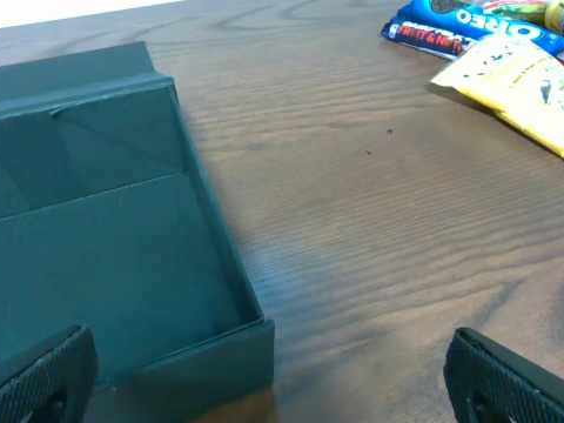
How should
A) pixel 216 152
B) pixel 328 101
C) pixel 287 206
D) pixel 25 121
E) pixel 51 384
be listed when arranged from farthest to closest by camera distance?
pixel 328 101, pixel 216 152, pixel 287 206, pixel 25 121, pixel 51 384

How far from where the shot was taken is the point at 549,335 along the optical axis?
0.741ft

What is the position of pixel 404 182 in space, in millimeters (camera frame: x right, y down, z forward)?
(96, -23, 304)

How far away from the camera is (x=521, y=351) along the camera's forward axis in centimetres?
21.8

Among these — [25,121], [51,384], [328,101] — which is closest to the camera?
[51,384]

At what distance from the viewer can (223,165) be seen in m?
0.312

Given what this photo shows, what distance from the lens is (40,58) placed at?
421 mm

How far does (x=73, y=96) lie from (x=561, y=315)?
32.7 centimetres

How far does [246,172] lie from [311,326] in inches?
5.41

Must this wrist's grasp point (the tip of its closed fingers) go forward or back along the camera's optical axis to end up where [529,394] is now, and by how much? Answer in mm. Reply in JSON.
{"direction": "back", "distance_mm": 28}

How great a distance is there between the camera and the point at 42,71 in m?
0.403

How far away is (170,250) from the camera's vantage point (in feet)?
0.837

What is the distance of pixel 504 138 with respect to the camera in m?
0.344

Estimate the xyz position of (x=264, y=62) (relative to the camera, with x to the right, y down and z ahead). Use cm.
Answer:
(-1.9, -16.5, 42.2)

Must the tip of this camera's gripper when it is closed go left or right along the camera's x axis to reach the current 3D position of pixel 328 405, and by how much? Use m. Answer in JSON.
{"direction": "right", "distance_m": 0.028}

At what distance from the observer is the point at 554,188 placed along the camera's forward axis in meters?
0.305

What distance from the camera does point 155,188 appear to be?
0.292 m

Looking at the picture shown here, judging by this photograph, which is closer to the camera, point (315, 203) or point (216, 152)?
point (315, 203)

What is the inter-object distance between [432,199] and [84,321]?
0.834ft

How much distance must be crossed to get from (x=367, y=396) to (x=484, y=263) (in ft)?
0.403

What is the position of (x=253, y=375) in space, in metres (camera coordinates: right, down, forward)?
(-0.014, 0.077, 0.179)

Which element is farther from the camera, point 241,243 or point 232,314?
point 241,243

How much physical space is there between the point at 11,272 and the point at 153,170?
0.116 metres

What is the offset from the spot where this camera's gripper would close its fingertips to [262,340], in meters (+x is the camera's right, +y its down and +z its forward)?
(-0.003, 0.018, 0.059)

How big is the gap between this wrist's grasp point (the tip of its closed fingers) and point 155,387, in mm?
81

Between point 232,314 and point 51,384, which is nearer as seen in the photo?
point 51,384

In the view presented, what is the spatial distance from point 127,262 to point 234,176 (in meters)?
0.105
